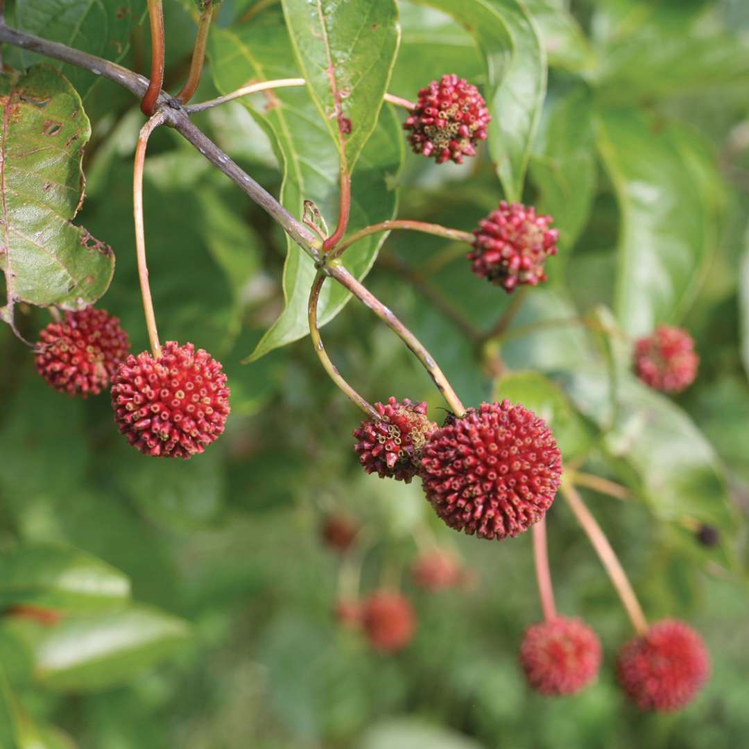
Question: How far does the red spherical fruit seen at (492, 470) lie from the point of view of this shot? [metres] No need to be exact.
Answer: approx. 0.18 m

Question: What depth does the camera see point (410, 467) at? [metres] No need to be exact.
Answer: approx. 0.19 m

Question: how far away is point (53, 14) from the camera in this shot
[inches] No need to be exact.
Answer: approx. 8 in

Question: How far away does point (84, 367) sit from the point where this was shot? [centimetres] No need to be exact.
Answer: approx. 20 cm

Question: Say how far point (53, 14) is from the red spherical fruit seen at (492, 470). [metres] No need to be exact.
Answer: approx. 0.10 m

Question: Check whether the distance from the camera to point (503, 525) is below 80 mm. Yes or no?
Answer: no

